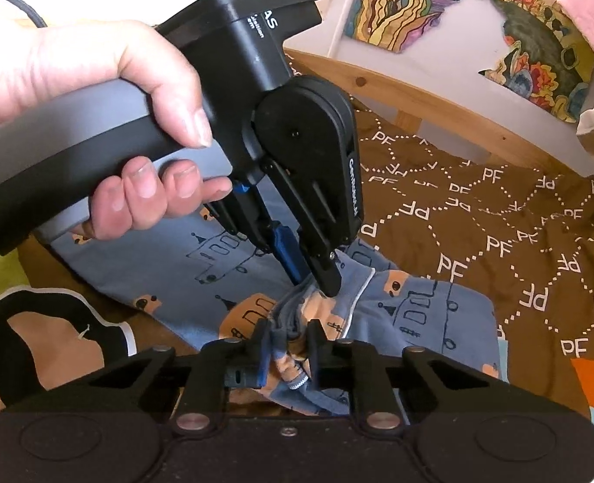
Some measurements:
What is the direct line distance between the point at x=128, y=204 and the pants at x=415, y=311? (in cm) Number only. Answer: 18.7
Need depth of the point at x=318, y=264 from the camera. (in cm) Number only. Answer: 19.1
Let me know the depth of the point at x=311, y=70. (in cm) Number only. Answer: 53.5
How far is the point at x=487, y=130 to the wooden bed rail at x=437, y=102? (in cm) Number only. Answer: 10.4
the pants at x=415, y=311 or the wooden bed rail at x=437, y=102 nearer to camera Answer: pants
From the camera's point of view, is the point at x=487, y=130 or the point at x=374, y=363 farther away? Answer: point at x=487, y=130
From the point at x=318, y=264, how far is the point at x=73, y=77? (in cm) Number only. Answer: 15.8
